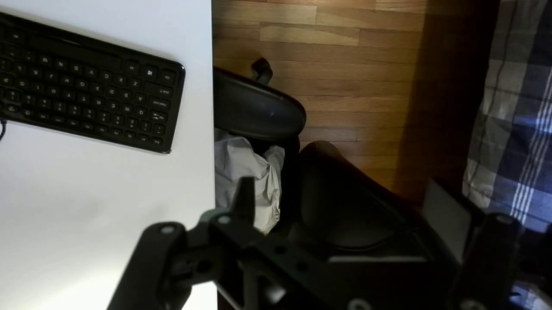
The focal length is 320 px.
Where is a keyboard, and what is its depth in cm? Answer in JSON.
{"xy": [87, 87], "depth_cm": 43.5}
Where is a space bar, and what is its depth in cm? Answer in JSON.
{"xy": [62, 48], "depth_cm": 41.8}
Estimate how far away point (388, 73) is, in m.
1.25
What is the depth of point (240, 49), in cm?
113.0
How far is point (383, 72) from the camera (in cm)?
124.5
